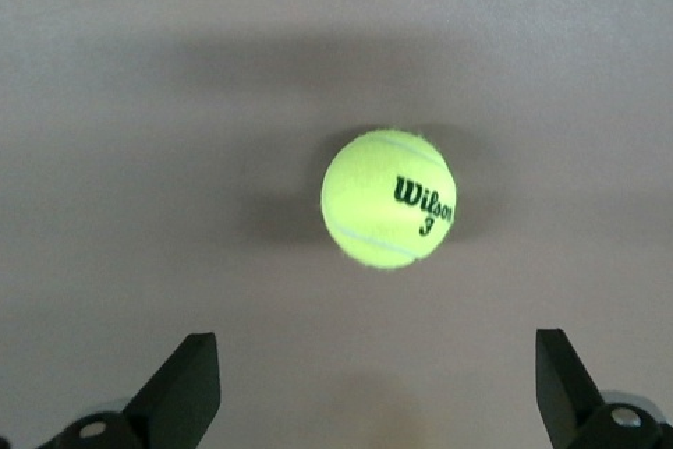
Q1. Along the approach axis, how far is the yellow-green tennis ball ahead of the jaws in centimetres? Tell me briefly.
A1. 9 cm along the approach axis.

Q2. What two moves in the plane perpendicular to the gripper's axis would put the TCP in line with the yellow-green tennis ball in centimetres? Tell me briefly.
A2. Roughly 0 cm right and 3 cm up.

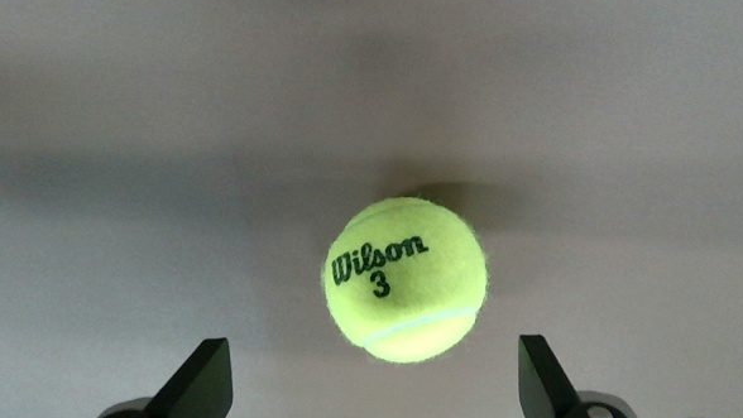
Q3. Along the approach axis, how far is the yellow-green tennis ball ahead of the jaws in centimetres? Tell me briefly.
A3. 2 cm along the approach axis.

